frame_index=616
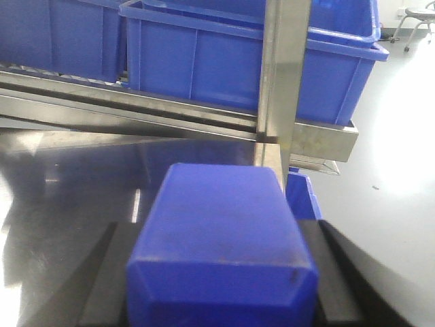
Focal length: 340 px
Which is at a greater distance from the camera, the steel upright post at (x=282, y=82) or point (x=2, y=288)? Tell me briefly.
The steel upright post at (x=282, y=82), by depth.
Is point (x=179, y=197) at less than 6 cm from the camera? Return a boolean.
false
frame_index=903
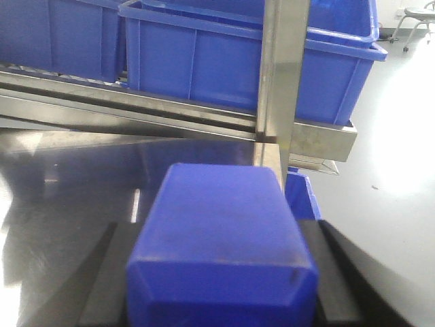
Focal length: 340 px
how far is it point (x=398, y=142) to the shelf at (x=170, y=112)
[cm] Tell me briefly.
About 197.2 cm.
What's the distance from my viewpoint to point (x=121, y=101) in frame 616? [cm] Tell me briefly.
The camera is 66.0 cm from point (x=121, y=101) in frame 616.
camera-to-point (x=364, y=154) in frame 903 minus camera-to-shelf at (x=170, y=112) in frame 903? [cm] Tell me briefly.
That's about 140.5 cm.
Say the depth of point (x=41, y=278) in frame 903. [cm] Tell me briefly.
33.9 cm, roughly.
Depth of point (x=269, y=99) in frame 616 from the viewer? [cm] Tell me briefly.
Point (x=269, y=99) in frame 616 sits about 58.2 cm away.
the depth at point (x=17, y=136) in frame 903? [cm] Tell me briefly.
Roughly 61.4 cm.
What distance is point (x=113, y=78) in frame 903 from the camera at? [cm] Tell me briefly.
It's roughly 72.6 cm from the lens.
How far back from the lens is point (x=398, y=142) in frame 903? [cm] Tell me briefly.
Its depth is about 218.6 cm.
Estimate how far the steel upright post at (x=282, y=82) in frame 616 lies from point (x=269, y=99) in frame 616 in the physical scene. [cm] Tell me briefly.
Looks like 3.7 cm.
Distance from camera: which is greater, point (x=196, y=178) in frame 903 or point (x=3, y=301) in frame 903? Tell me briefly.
Probably point (x=3, y=301) in frame 903.
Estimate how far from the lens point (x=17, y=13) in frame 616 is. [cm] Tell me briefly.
About 65.2 cm.
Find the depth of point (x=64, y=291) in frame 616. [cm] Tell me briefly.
The depth is 8.5 cm.
